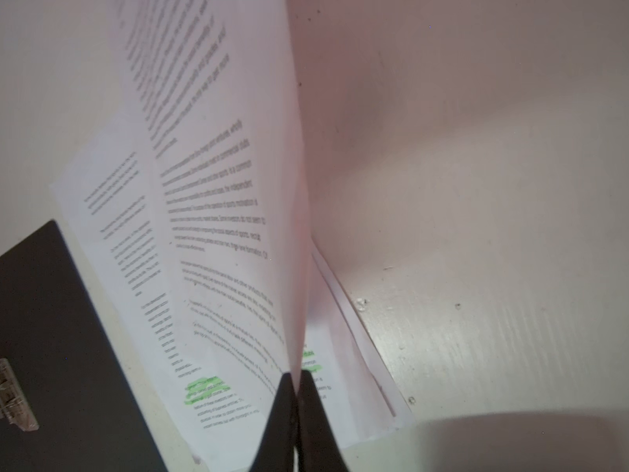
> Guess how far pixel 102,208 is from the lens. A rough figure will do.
Roughly 23 centimeters from the viewpoint.
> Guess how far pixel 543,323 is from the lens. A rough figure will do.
Roughly 16 centimeters from the viewpoint.
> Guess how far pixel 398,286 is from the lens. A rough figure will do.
Roughly 18 centimeters from the viewpoint.
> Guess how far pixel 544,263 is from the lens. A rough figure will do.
Roughly 15 centimeters from the viewpoint.
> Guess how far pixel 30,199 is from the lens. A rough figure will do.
Roughly 25 centimeters from the viewpoint.
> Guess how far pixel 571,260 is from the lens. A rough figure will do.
Roughly 15 centimeters from the viewpoint.
